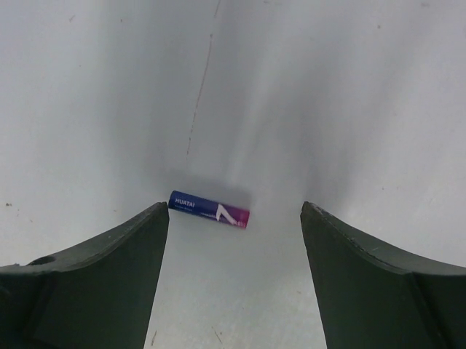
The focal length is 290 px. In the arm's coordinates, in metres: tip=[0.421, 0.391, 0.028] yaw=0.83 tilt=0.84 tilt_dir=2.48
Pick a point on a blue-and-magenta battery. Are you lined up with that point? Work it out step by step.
Blue-and-magenta battery: at (210, 209)
Where the gripper would land if it went straight down: (234, 207)
Error right in the image: about -0.013 m
Error up in the image: about 0.000 m
Image right, in the arm's axes = (cos(yaw), sin(yaw)) = (cos(0.83), sin(0.83)) = (0.675, 0.738)
Image up, in the arm's axes = (-sin(yaw), cos(yaw)) = (-0.738, 0.675)
Move = error right * image right + error up * image up = -0.013 * (0.675, 0.738) + 0.000 * (-0.738, 0.675) = (-0.009, -0.010) m
Target = tip + move = (0.421, 0.391) + (-0.009, -0.010) = (0.412, 0.381) m
Length of the move = sqrt((-0.009)^2 + (-0.010)^2) = 0.013 m
Lined up (within 0.02 m)? 0.013 < 0.02, so yes
